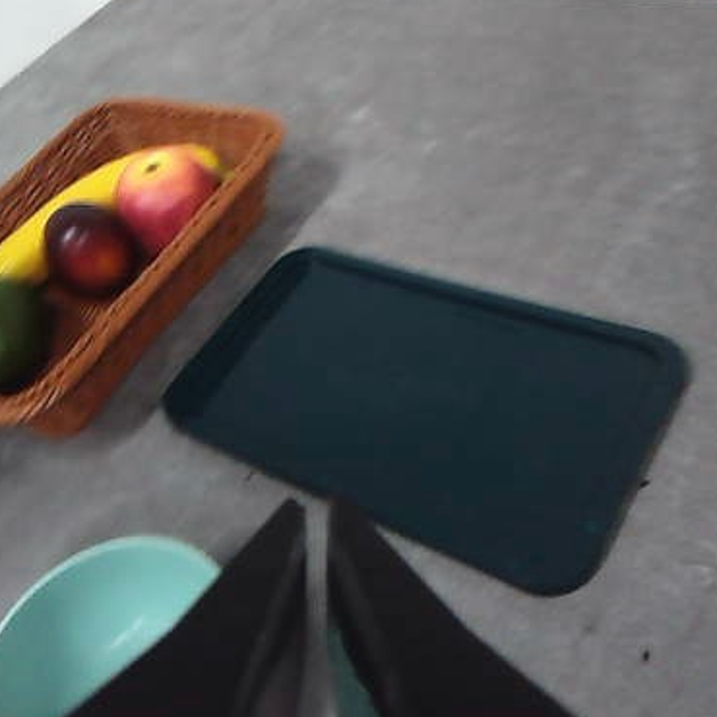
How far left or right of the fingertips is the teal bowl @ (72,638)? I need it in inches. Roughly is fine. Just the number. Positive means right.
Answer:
-4
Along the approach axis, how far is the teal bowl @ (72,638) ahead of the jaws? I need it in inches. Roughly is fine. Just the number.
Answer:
9
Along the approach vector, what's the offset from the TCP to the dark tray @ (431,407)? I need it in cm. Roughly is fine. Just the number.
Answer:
32
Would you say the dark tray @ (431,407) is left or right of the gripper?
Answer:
right
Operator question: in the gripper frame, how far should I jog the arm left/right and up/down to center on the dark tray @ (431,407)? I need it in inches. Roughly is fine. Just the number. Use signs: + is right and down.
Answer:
3, 6
